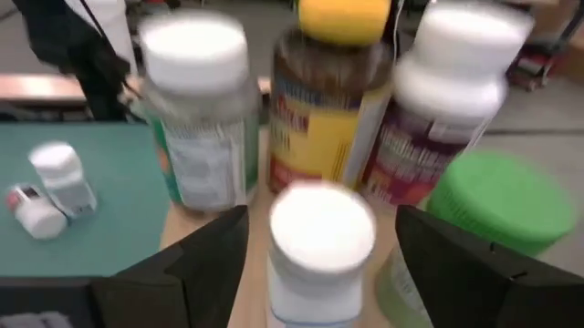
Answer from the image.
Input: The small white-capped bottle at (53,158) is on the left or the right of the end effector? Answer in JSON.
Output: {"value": "left"}
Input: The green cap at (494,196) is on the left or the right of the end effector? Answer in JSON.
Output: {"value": "right"}
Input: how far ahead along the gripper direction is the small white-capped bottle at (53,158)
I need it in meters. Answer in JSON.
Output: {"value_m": 0.203}
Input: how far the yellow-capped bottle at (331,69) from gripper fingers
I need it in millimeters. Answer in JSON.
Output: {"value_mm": 78}
